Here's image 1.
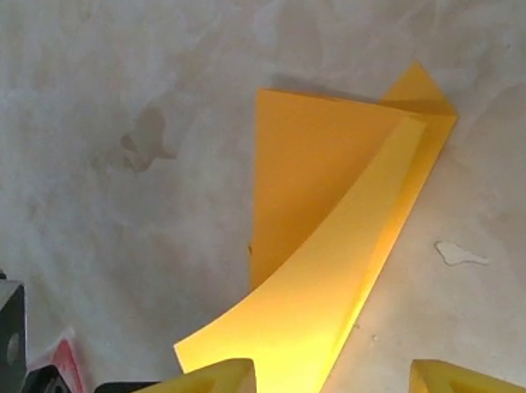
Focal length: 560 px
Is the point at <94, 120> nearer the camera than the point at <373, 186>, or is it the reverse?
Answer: The point at <373, 186>
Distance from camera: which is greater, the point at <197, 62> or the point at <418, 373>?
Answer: The point at <197, 62>
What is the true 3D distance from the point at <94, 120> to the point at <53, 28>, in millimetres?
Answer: 64 millimetres
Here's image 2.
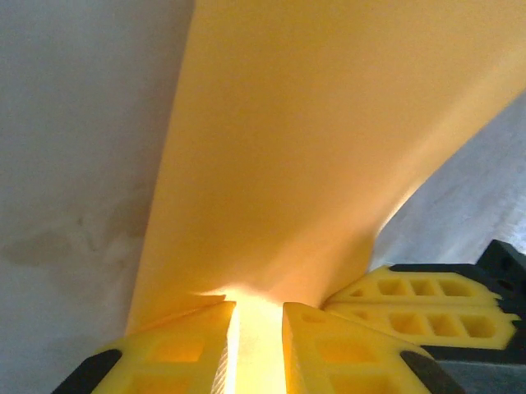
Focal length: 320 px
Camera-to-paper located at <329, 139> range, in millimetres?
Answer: 89 millimetres
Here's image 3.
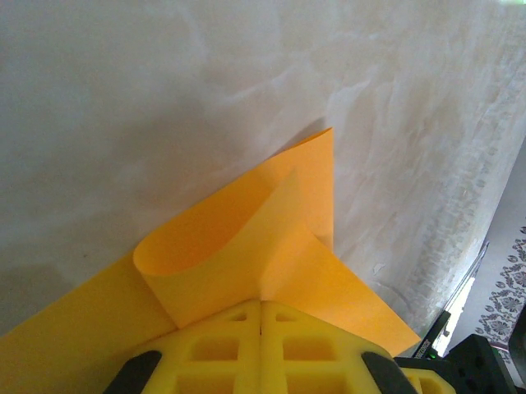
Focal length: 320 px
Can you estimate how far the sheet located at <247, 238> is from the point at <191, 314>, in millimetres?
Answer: 21 millimetres
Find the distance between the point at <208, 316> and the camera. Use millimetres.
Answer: 76 millimetres
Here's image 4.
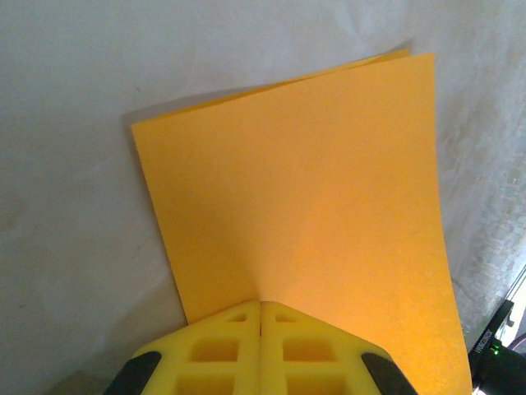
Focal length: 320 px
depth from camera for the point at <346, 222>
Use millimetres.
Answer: 107 millimetres
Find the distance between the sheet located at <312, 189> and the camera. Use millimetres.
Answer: 92 millimetres
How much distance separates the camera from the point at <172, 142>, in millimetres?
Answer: 62 millimetres
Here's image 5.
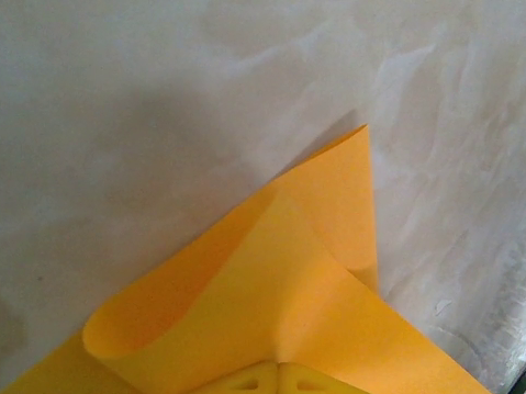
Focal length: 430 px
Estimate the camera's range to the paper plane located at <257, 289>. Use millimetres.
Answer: 76 millimetres
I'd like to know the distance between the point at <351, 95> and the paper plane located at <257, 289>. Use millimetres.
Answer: 39 millimetres
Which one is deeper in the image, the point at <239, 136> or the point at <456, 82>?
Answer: The point at <456, 82>
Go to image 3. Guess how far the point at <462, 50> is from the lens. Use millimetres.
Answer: 146 millimetres
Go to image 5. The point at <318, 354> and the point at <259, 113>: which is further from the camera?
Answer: The point at <318, 354>
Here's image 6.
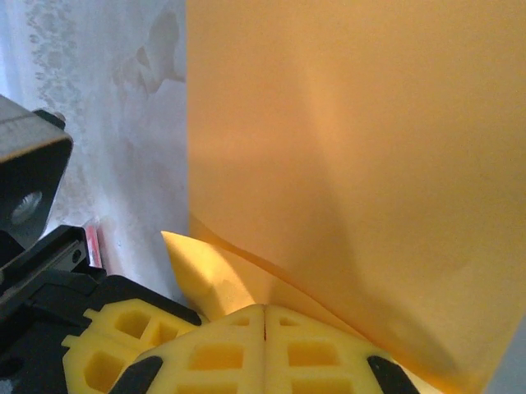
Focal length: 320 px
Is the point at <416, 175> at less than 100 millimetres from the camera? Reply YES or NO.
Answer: YES
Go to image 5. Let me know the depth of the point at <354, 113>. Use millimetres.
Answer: 83 millimetres
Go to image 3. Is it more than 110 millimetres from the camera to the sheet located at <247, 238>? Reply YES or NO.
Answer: NO
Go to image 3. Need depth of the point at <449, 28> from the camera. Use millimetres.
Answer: 127 millimetres
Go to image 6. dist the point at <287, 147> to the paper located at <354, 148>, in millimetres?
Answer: 19 millimetres
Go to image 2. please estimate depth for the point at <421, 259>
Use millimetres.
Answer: 178 millimetres
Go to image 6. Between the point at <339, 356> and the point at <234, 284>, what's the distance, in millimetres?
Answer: 50 millimetres
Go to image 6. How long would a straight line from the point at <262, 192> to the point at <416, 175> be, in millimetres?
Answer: 44 millimetres
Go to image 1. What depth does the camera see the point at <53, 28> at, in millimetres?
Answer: 320 millimetres
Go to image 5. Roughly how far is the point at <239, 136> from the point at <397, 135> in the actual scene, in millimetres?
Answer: 46 millimetres
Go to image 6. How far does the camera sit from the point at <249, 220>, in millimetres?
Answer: 99 millimetres
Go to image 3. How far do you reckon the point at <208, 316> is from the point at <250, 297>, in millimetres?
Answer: 13 millimetres
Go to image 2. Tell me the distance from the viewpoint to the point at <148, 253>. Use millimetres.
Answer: 71 millimetres
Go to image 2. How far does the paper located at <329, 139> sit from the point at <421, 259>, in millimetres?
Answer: 124 millimetres
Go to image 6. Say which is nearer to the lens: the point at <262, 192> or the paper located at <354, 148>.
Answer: The paper located at <354, 148>
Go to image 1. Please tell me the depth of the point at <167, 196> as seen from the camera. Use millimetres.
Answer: 260 millimetres
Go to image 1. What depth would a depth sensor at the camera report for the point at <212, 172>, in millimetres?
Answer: 233 millimetres
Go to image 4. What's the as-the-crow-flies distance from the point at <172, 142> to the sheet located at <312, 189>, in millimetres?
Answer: 45 millimetres
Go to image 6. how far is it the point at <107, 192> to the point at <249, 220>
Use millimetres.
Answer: 151 millimetres
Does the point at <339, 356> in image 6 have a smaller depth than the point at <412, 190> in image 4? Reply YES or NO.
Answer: YES
